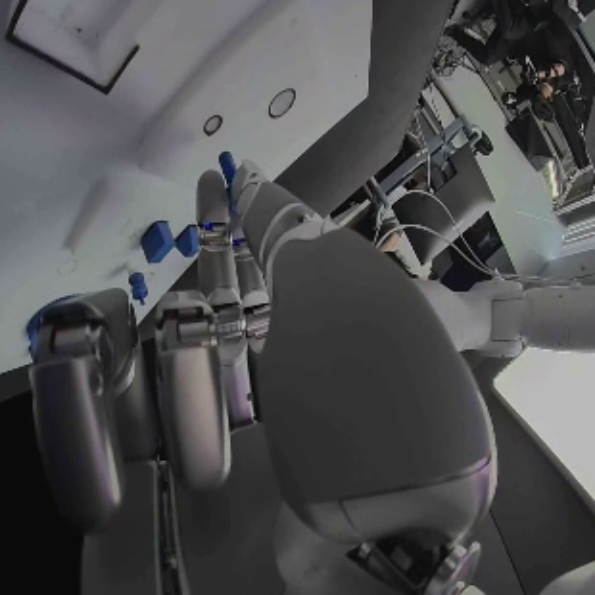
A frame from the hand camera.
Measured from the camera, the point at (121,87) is 0.079 meters away.
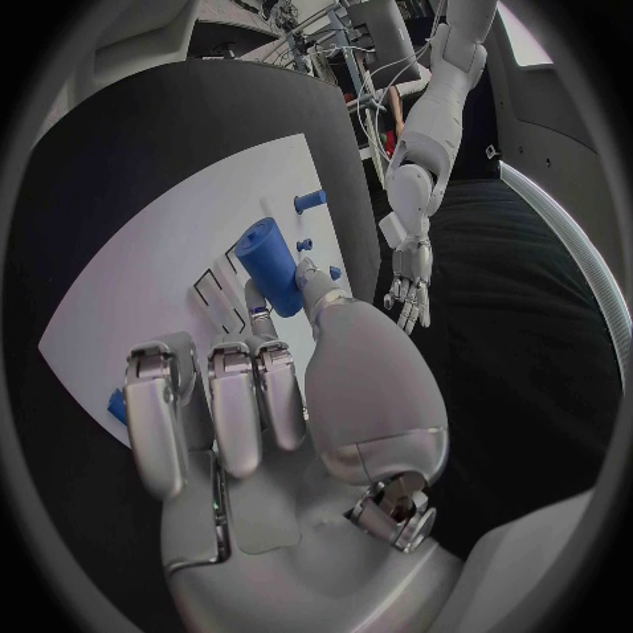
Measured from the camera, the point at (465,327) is 0.746 meters away.
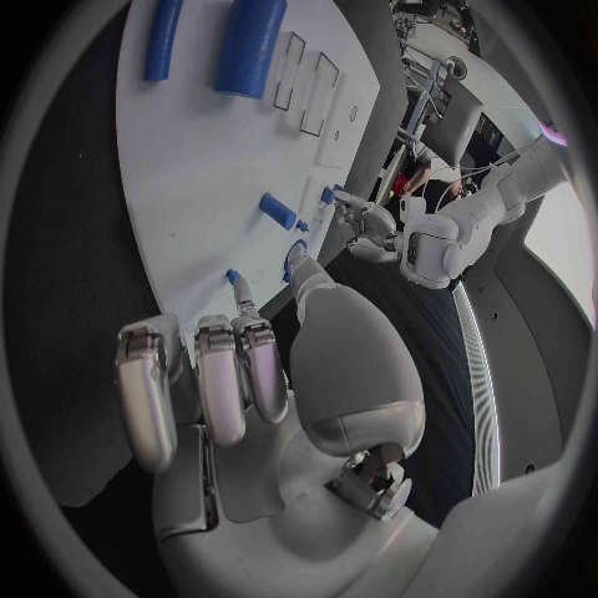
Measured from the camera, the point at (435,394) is 0.930 meters away.
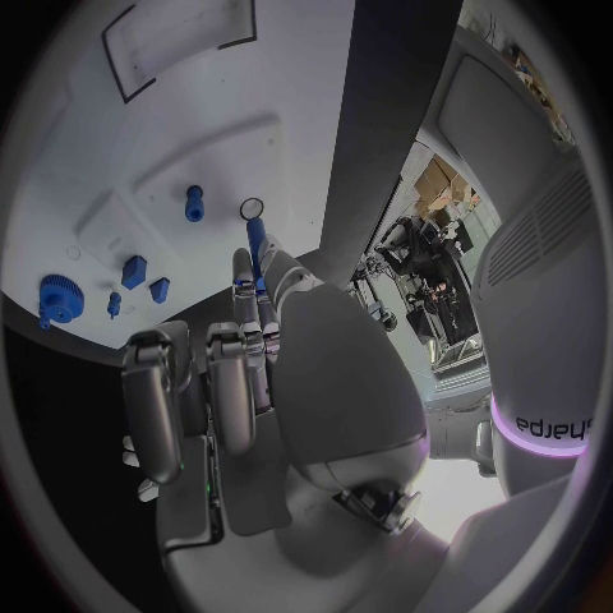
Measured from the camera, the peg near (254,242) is 0.138 meters away.
